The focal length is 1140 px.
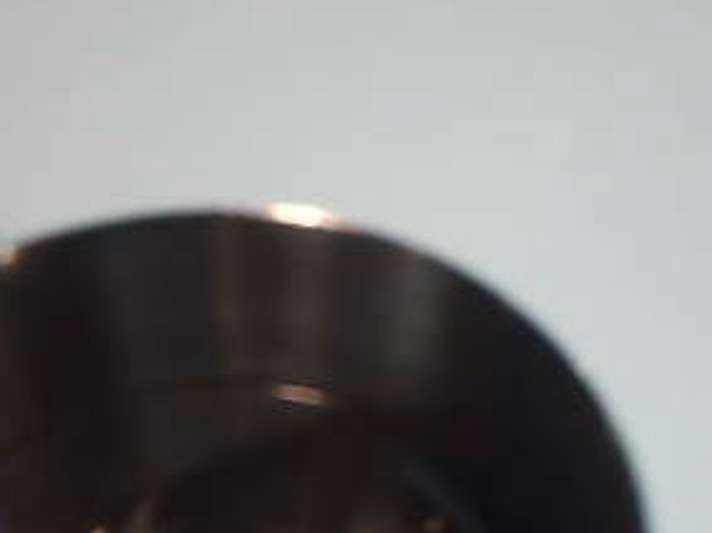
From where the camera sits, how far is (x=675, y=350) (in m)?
0.221

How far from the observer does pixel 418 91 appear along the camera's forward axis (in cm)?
28.9

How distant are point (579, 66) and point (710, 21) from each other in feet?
0.131

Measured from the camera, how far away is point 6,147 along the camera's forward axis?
0.939 ft

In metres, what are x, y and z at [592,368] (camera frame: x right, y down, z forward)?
(0.046, 0.020, 0.219)

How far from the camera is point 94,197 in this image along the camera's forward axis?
26.9 cm

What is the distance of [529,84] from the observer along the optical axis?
0.941 feet

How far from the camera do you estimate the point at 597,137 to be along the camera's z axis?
10.62 inches

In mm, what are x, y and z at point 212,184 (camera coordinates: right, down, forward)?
(-33, -19, 269)

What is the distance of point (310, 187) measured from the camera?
0.871 ft

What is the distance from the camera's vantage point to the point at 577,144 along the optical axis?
0.269m

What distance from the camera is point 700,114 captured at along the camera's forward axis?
27.3 cm

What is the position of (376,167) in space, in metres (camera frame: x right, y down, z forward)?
(0.005, -0.023, 0.269)
